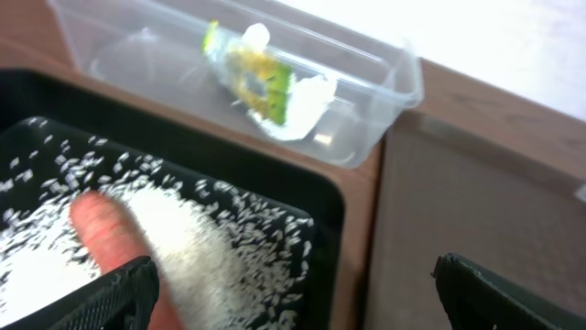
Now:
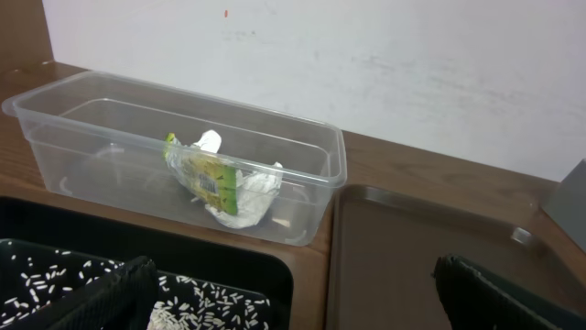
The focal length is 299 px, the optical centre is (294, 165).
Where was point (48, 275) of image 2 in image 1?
[86, 161]
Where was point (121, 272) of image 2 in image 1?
on the gripper
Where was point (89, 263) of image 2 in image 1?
[126, 155]
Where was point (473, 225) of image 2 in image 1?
[534, 174]
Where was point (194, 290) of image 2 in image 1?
[234, 198]
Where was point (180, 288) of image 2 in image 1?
[220, 194]
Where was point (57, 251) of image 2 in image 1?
[92, 138]
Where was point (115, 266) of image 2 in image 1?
[154, 162]
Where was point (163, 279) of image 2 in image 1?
[203, 182]
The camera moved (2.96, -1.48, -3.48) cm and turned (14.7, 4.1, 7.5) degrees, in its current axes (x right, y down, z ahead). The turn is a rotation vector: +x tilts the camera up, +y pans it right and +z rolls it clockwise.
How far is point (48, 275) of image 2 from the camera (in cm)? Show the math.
Match in image 1: (86, 161)
Lens distortion: small
Corrected for the turn = (86, 161) rotated by (-14.7, -4.1, -7.5) degrees = (49, 273)
Shift in y = 273 - 275 = -2 px, too small to triangulate
Estimated depth ≈ 24.0 cm
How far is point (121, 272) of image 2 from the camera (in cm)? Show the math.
Match in image 1: it moves with the camera, so can't triangulate
Estimated depth ≈ 8.1 cm
